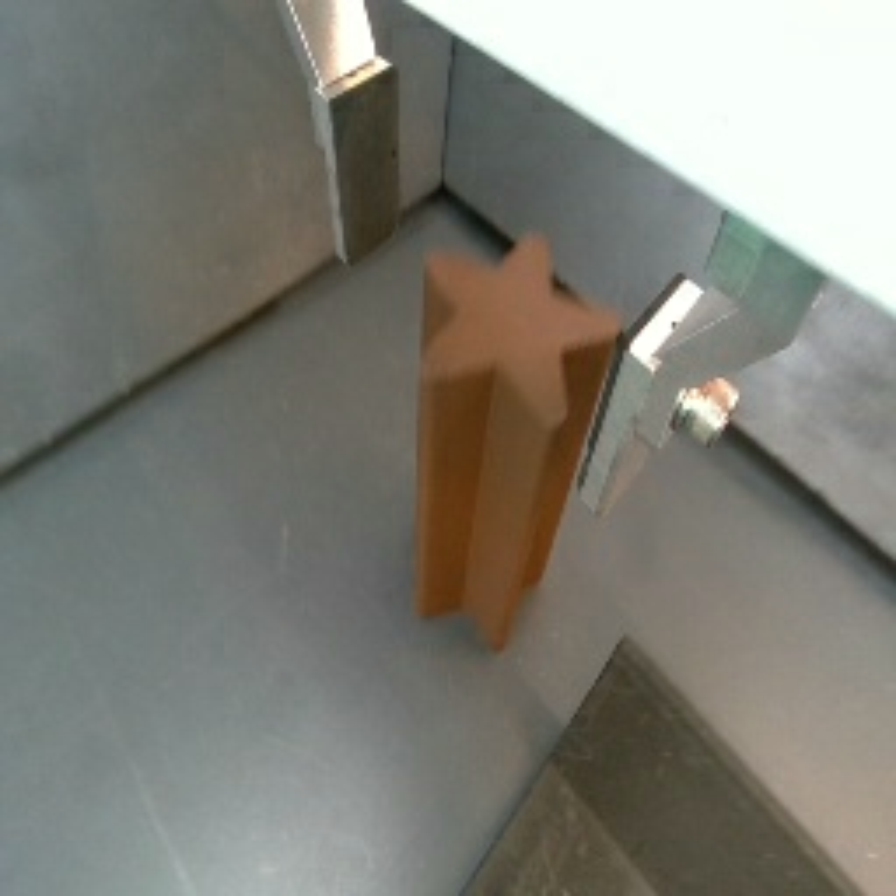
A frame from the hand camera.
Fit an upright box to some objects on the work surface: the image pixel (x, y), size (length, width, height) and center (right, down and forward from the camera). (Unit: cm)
brown star-shaped block: [516, 365], [5.0, 4.8, 10.1], [1.4, 0.6, 18.1] cm

